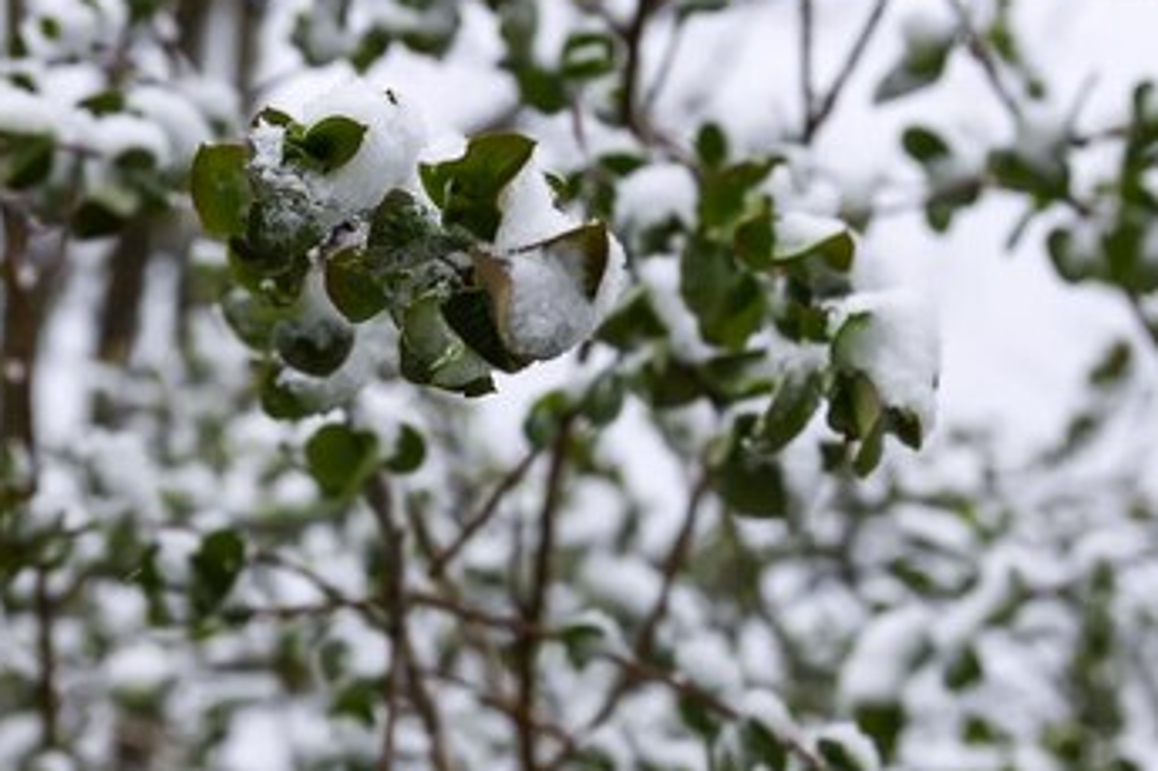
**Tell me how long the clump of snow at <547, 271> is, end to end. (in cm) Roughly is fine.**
Probably 4 centimeters.

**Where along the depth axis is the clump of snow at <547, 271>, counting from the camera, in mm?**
Somewhere near 472 millimeters.

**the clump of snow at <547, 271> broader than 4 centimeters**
Nope

